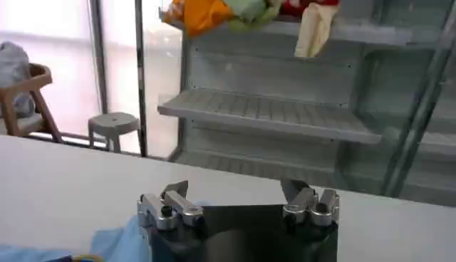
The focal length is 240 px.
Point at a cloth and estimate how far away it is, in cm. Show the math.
Pixel: (318, 13)
Edge pixels: (300, 27), (329, 34)
Size in pixels = √((329 - 300)² + (34 - 27)²) = 30 px
Real size ≈ 10.0 cm
Depth = focal length · real size / size in pixels = 240 · 10.0 / 30 = 80.0 cm
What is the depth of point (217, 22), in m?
0.829
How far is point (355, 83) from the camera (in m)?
1.178
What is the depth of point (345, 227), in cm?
32.7
